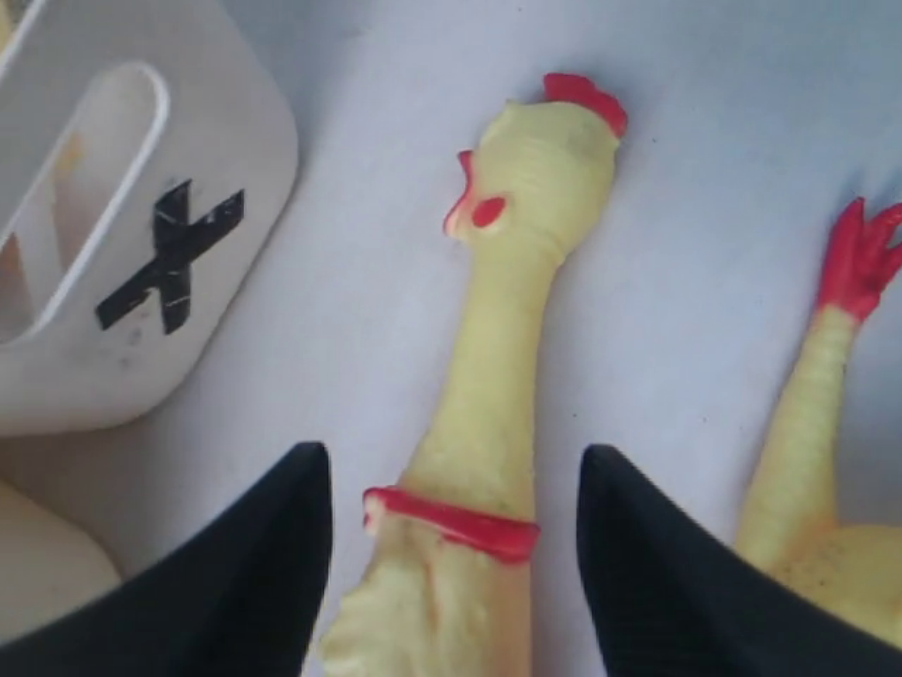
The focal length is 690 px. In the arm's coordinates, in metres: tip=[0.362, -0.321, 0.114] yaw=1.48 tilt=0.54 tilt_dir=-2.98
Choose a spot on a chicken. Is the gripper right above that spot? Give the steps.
Chicken: pixel (437, 607)
Spot straight below the gripper: (492, 465)
Gap right in the picture ≈ -0.012 m
Gap up in the picture ≈ -0.031 m
Picture right, in the arm's axes = (cos(yaw), sin(yaw)) = (cos(1.48), sin(1.48)) = (0.091, 0.996)
Picture up, in the arm's axes = (-sin(yaw), cos(yaw)) = (-0.996, 0.091)
Move = gap right × picture right + gap up × picture up = -0.012 × (0.091, 0.996) + (-0.031) × (-0.996, 0.091) = (0.030, -0.015) m
New position = tip + move = (0.362, -0.321) + (0.030, -0.015) = (0.392, -0.336) m
Distance to move = √(0.030² + (-0.015)²) = 0.034 m
Lined up (within 0.02 m)? 0.034 ≥ 0.02, so no
